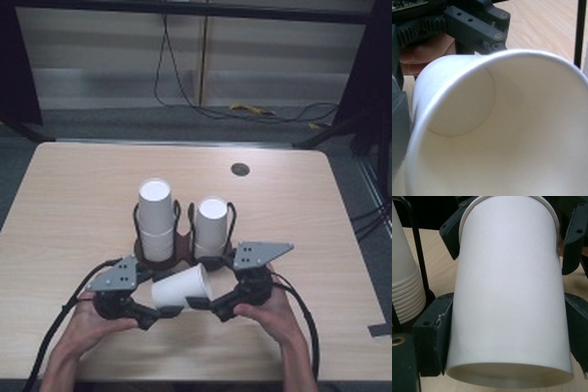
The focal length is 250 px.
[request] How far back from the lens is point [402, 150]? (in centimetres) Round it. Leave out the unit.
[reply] 8
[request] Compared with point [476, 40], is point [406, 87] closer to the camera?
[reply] no
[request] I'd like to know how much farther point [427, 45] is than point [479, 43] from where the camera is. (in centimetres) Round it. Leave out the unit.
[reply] 3
